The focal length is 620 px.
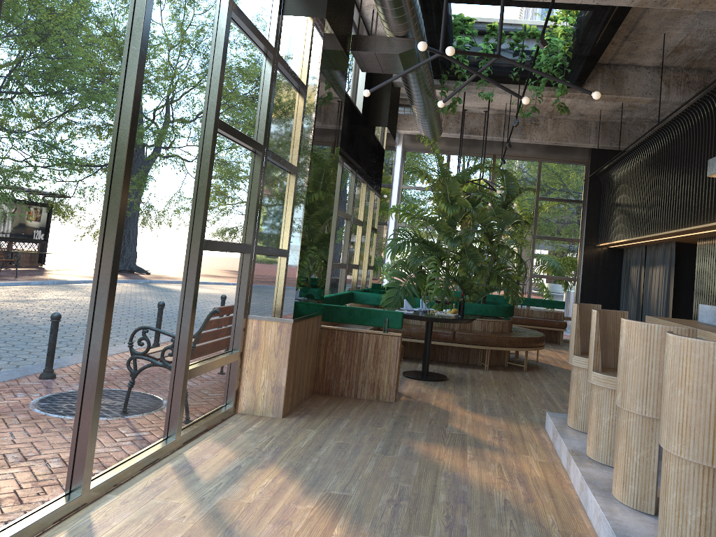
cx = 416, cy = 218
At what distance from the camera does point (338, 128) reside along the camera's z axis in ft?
19.7

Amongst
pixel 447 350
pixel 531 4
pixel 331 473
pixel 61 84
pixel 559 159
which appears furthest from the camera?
pixel 559 159

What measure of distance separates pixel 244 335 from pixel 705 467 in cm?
359

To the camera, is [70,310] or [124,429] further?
[124,429]

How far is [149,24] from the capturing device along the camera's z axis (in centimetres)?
319

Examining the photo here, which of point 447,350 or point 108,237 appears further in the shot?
point 447,350

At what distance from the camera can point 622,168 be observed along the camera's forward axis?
11064 mm

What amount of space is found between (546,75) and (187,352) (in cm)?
310

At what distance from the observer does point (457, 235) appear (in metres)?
8.98

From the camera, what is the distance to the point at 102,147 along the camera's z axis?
299 cm

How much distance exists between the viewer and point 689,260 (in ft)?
31.3

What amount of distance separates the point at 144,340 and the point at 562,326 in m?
9.80

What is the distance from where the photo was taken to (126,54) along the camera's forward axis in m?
3.12

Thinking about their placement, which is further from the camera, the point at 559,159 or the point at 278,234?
the point at 559,159

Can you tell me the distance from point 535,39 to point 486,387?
5.17 m

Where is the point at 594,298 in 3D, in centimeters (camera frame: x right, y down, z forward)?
(361, 161, 1261)

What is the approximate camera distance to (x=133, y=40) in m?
3.14

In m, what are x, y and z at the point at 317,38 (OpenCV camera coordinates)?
(-0.83, -1.50, 5.15)

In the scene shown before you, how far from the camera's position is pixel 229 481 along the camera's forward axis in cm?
349

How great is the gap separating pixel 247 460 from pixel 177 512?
847mm

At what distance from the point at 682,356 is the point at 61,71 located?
2.87m

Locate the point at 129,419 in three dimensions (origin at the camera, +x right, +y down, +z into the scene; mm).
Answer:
(-1601, 1114, 3452)

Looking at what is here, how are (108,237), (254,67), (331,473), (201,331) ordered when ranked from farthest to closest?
(254,67)
(201,331)
(331,473)
(108,237)
